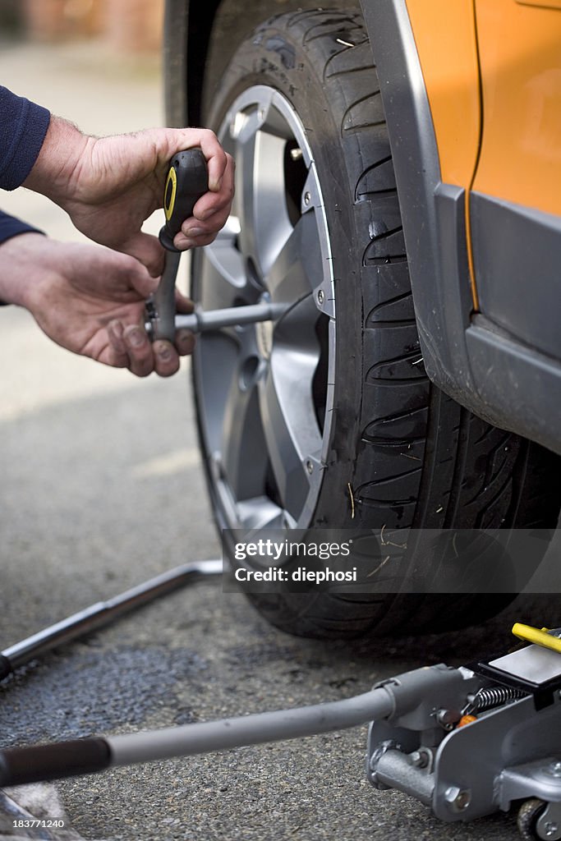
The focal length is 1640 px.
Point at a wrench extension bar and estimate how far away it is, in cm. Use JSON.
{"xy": [225, 317], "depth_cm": 165.8}
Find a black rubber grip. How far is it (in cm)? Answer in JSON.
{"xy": [182, 191], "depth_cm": 144.5}
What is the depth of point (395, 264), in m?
1.411
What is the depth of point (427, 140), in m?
1.288
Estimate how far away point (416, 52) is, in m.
1.297
